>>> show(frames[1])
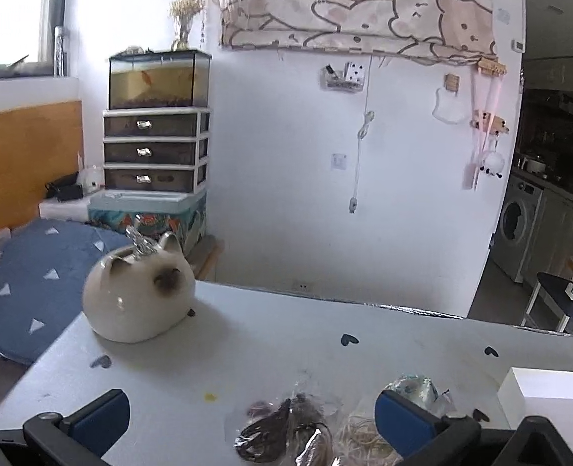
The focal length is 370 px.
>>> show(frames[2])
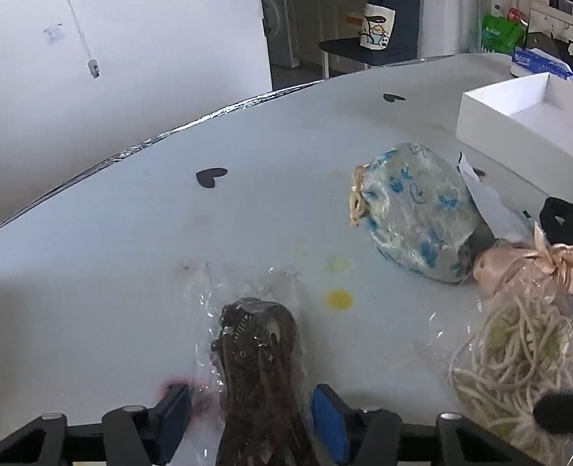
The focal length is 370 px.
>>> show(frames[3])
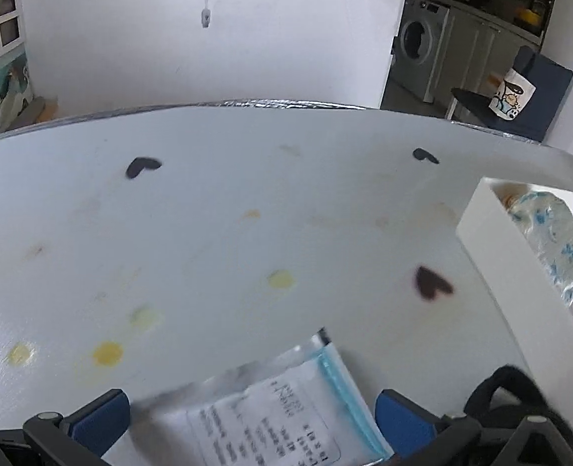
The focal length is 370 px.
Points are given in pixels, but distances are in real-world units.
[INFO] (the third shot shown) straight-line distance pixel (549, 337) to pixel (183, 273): 0.21 meters
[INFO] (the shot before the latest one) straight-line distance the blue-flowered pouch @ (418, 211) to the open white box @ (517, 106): 0.36 meters
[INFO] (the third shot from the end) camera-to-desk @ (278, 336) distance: 0.53 meters
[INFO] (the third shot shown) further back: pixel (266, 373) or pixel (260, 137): pixel (260, 137)
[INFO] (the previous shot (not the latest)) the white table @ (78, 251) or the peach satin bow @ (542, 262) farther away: the white table
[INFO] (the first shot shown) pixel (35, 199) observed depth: 1.10 meters
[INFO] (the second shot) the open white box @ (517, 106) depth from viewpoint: 0.41 meters
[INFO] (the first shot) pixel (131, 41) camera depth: 1.21 meters
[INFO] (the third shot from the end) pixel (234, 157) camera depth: 1.39 meters
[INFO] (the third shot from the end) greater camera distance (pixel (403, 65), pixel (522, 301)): pixel (522, 301)
